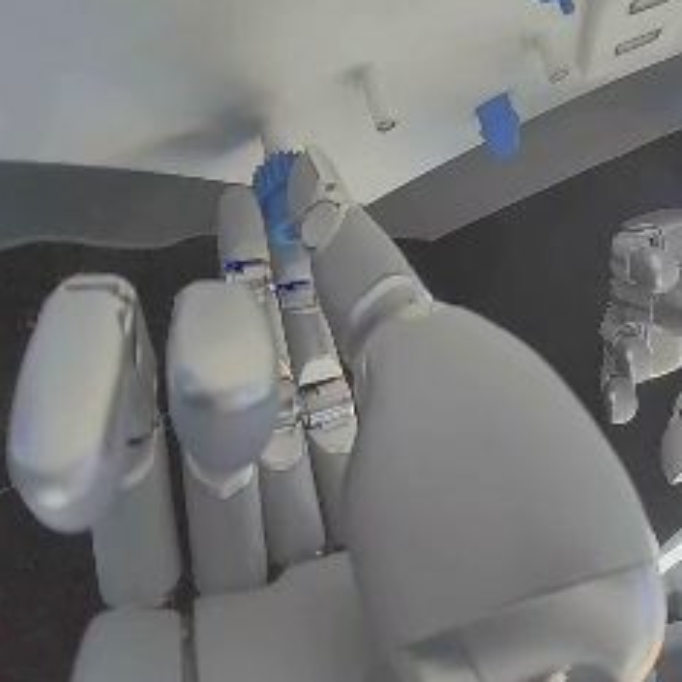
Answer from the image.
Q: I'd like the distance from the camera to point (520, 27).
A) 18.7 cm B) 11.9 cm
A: B)
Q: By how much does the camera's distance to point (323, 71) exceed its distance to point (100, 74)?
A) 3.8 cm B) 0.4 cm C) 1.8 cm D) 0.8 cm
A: A)
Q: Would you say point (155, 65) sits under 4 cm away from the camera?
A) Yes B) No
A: B)
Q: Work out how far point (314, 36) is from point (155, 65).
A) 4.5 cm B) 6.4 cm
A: A)
